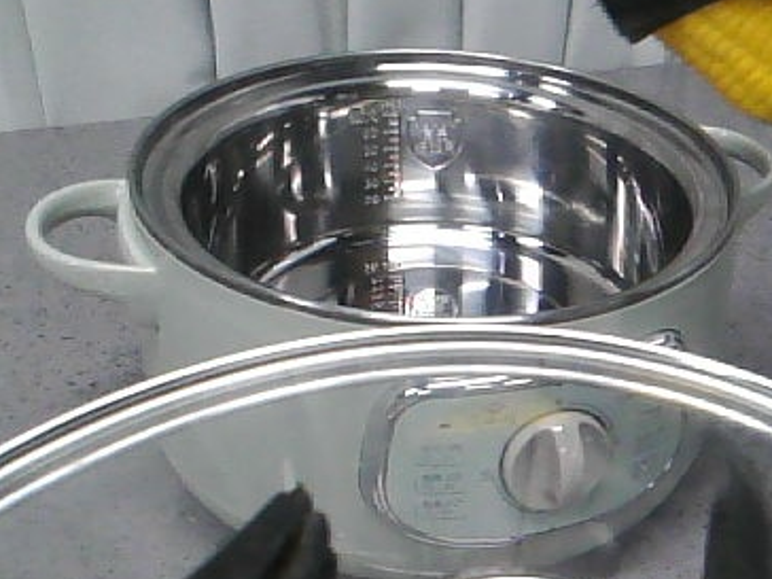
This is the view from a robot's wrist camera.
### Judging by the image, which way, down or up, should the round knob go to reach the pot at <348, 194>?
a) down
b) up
b)

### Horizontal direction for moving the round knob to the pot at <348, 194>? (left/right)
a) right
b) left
b)

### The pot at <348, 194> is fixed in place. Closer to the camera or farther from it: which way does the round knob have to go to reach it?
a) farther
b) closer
a)

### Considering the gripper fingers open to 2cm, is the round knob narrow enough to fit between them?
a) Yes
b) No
b)

